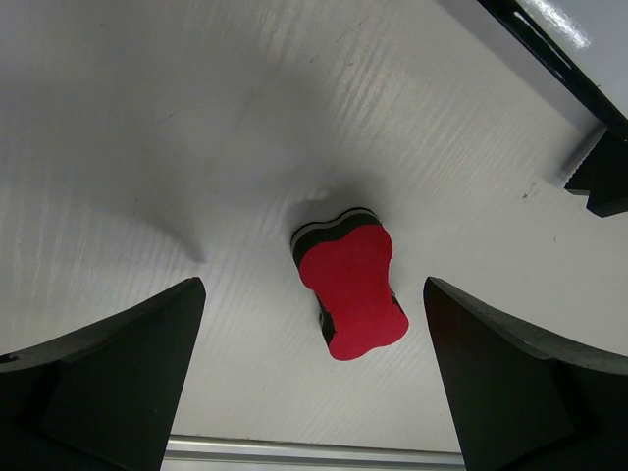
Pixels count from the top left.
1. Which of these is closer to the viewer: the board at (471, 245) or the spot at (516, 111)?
The spot at (516, 111)
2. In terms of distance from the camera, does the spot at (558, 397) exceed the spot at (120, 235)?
No
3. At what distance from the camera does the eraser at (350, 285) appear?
0.159 m
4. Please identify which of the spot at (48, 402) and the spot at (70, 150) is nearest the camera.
The spot at (48, 402)
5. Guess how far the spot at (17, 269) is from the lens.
0.141 m
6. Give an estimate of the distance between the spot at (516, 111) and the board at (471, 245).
0.064 m
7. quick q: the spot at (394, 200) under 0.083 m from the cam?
No
